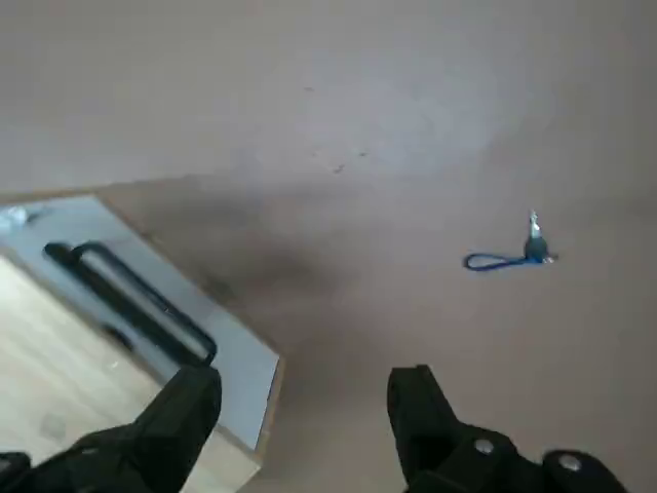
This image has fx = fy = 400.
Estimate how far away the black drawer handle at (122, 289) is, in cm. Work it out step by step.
Physical size ≈ 16.7 cm
Edge pixels: (73, 248), (210, 362)
Size in pixels = √((210 − 73)² + (362 − 248)²) = 178 px
Depth = focal length × physical size / size in pixels = 400 × 16.7 / 178 = 37.5 cm
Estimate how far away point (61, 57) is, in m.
0.477
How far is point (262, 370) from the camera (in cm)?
48.7
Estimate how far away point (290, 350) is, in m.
0.558
